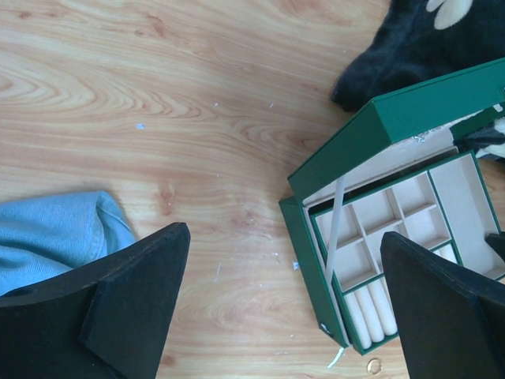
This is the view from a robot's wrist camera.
Can you tell if the denim cloth near <17, 241> is to the left of your hand? Reply YES or NO.
YES
Is the claw hovering to the right of the green jewelry box near <387, 179>? Reply YES or NO.
NO
Moving forward 33 mm, would the gripper's fingertips go farther than the denim cloth near <17, 241>? Reply YES or NO.
NO
